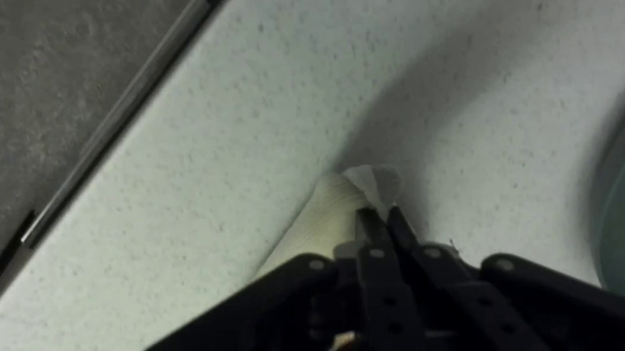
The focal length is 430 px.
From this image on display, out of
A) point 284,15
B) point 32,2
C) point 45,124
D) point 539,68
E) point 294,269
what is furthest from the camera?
point 45,124

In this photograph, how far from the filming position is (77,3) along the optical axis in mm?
976

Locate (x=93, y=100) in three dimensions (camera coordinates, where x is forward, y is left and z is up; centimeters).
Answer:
(110.1, 56.4, 19.2)

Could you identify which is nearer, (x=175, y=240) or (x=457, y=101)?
(x=457, y=101)

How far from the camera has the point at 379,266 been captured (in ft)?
0.40

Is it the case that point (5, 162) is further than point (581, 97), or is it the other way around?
point (5, 162)

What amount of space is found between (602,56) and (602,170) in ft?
0.23

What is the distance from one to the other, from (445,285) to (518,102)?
0.543 ft

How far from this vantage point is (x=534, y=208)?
28.2 cm

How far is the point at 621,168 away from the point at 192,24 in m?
0.24

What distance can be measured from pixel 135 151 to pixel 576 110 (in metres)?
0.24

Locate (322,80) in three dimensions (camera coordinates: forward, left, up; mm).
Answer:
(216, -5, 47)

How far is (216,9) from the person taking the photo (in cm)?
19.4

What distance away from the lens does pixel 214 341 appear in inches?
3.57

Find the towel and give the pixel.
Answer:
(324, 217)

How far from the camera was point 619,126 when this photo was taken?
0.835 ft

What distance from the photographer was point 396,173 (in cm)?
25.0

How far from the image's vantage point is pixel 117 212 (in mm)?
241
